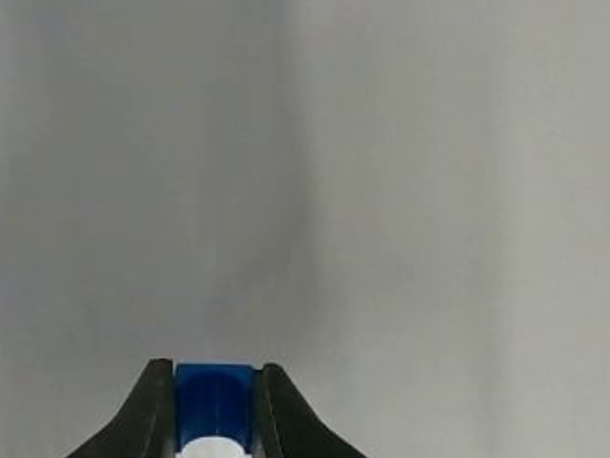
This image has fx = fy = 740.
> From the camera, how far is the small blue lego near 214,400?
14.0 centimetres
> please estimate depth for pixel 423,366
18.5 centimetres
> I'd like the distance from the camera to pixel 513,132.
18.0 centimetres
